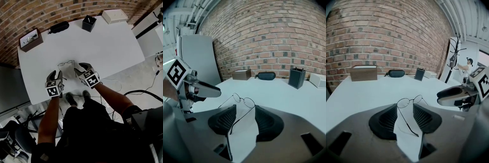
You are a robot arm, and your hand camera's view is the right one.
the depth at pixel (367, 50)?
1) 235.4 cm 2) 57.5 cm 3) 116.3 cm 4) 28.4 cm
4)
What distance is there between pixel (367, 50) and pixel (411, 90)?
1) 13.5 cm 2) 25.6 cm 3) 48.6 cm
3)
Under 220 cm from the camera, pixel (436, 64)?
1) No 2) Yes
2)
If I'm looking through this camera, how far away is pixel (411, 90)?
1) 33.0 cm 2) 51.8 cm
1)
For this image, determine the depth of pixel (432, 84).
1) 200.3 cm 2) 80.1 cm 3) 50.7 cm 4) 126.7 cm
3)
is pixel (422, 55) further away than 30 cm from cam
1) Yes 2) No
1)
